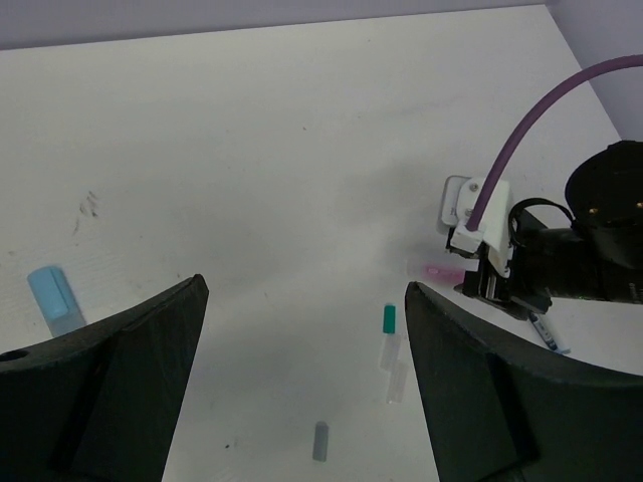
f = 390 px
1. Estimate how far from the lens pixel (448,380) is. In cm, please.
10.2 centimeters
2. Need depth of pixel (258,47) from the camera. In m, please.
0.479 meters
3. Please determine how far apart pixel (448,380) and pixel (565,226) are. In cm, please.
59.8 centimeters
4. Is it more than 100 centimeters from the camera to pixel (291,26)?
no
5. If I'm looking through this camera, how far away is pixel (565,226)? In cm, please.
59.1 centimeters
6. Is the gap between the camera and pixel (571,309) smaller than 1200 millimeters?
yes
